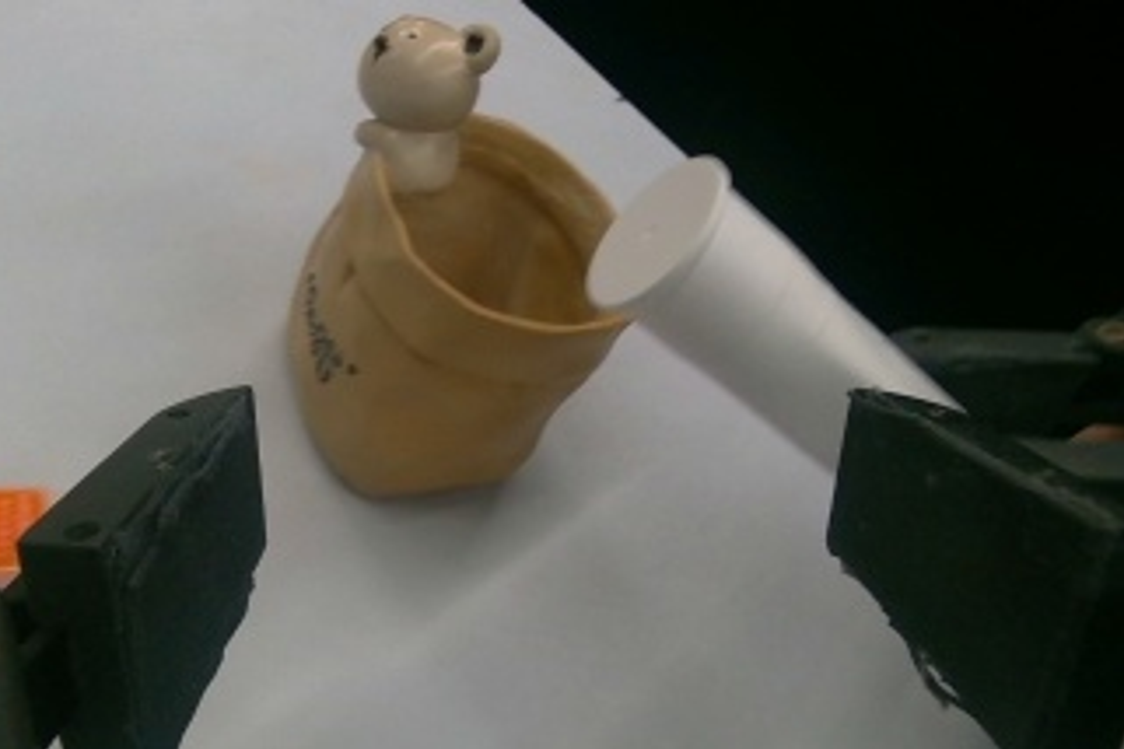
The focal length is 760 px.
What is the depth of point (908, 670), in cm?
24.8
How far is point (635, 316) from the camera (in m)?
0.12
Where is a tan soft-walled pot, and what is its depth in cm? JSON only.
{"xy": [449, 334], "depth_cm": 15.8}
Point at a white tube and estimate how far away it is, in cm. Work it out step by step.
Location: (698, 271)
Edge pixels: (715, 379), (820, 277)
Size in pixels = √((820 - 715)² + (379 - 277)²) = 146 px
Real size ≈ 2.2 cm
Depth = focal length × real size / size in pixels = 760 × 2.2 / 146 = 11.5 cm
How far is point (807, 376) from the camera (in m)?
0.12
